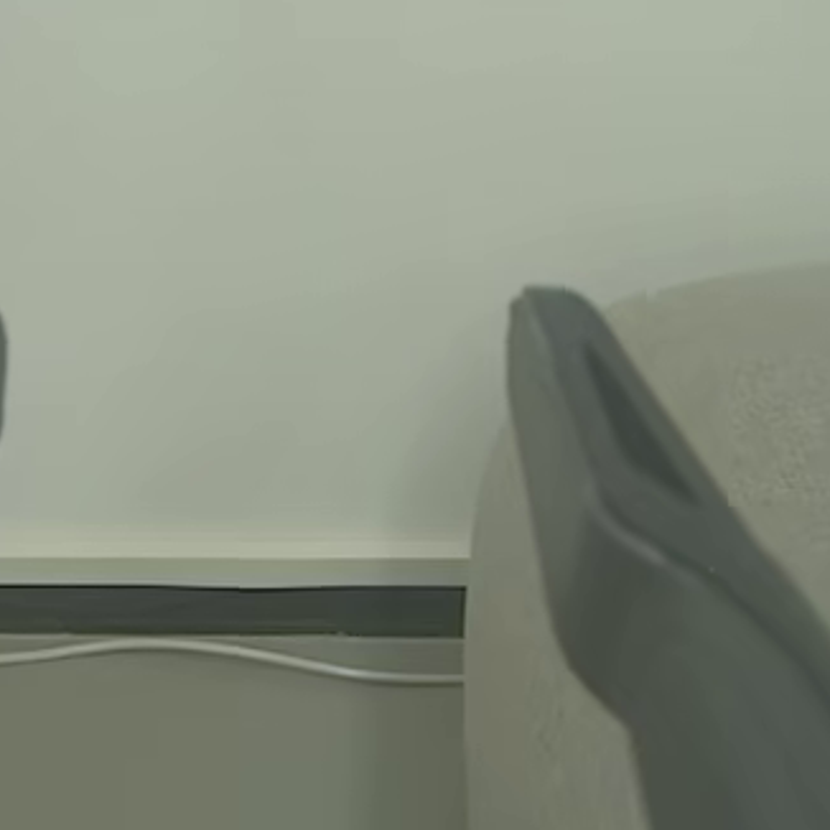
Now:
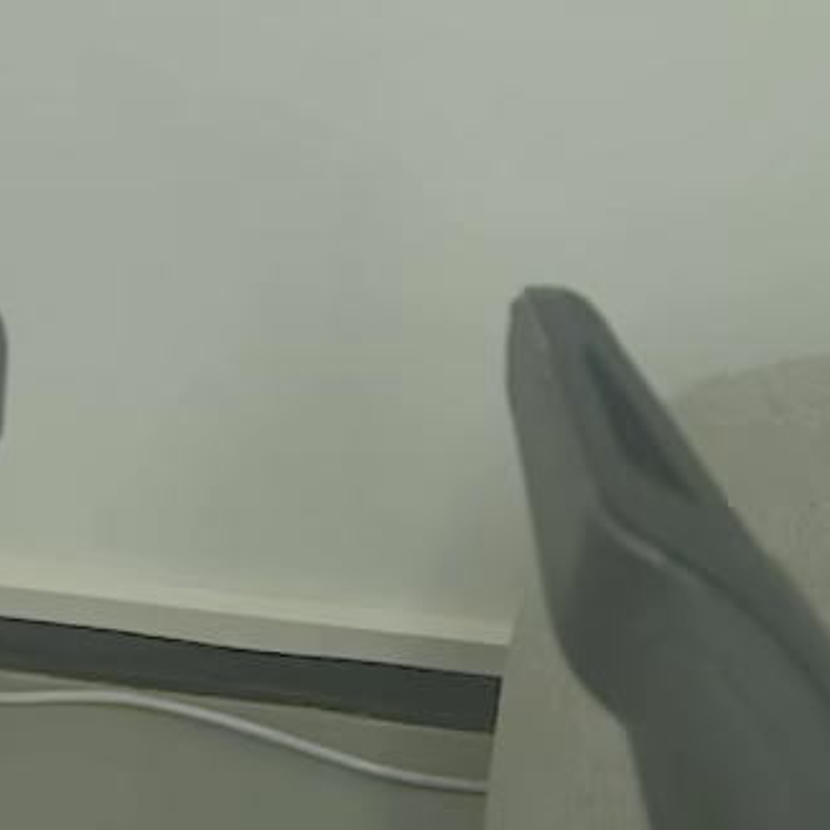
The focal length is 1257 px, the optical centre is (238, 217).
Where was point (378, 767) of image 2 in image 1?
[361, 674]
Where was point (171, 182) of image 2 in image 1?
[155, 194]
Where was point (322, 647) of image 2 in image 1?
[304, 578]
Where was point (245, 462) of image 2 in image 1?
[229, 425]
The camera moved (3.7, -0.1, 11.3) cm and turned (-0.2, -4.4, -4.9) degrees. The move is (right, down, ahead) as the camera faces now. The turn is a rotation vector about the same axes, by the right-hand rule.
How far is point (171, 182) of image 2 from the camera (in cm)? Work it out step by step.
Same point in image 1: (155, 194)
Lens distortion: small
With the camera's turn undone = (155, 194) rotated by (0.2, 4.4, 4.9) degrees = (254, 187)
Disparity in x = 254 − 171 = 83 px
Pixels from centre = 254 − 238 = 16 px
Depth = (focal length × move right − pixels from centre × move ahead) / disparity = (1257 × 3.7 − 16 × 11.3) / 83 = (4650.9 − 180.8) / 83 = 4470.1 / 83 = 53.9 cm
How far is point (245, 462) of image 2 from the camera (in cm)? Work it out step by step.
Same point in image 1: (229, 425)
Lens distortion: small
With the camera's turn undone = (229, 425) rotated by (0.2, 4.4, 4.9) degrees = (308, 423)
Disparity in x = 308 − 245 = 63 px
Pixels from centre = 308 − 238 = 70 px
Depth = (focal length × move right − pixels from centre × move ahead) / disparity = (1257 × 3.7 − 70 × 11.3) / 63 = (4650.9 − 791) / 63 = 3859.9 / 63 = 61.3 cm
